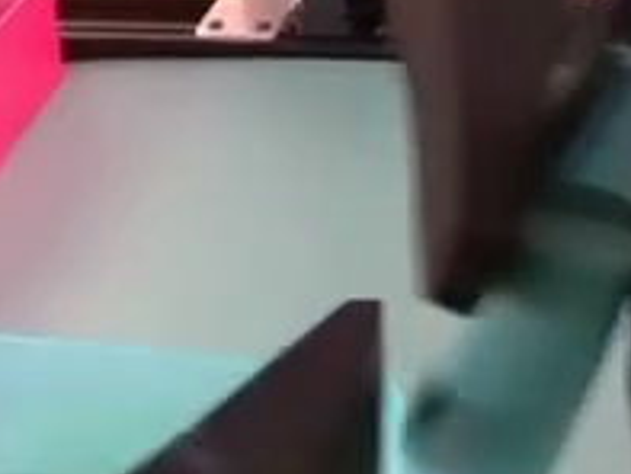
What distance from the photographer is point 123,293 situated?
1.552ft

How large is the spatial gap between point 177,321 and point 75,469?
78 mm

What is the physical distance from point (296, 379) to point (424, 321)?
0.346 meters

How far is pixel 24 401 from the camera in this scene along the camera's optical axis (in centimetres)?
38.8

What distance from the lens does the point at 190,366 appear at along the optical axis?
1.180 feet

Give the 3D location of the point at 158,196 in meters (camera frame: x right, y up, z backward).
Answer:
(-0.076, 0.020, -0.524)

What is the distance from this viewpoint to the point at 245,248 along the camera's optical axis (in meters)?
0.483

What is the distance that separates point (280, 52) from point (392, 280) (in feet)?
0.684

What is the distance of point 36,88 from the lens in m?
0.596

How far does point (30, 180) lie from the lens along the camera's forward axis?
0.550 metres

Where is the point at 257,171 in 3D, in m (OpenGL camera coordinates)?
(-0.028, 0.034, -0.528)

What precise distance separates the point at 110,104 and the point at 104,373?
0.260 meters

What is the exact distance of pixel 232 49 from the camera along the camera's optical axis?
2.016ft

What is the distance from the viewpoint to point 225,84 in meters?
0.595

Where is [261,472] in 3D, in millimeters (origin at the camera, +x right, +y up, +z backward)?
(-3, -15, -71)

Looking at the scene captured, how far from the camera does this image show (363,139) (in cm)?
53.4
